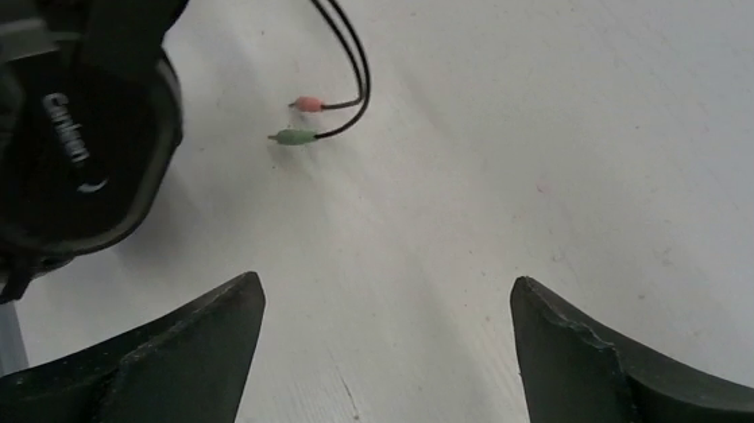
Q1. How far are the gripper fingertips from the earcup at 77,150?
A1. The gap is 11.6 centimeters.

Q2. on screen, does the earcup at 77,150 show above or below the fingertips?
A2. The earcup at 77,150 appears above the fingertips in the shot.

